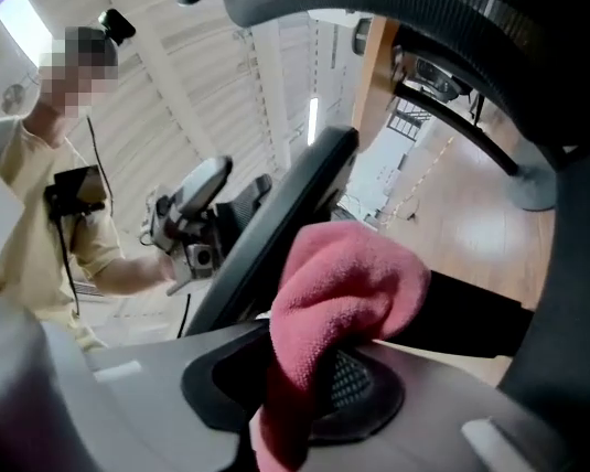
**Distance of point (297, 113) from the lens?**
3.58m

**does point (156, 136) sit further than 3m away from the lens**
No

**Distance from point (297, 113) to point (156, 136)?**
3.27m

**Work out how far point (367, 220) is from the camera's viewpoint.**
3.57m

**Does point (211, 183) appear closer to the camera than point (242, 175) in this picture?**
Yes

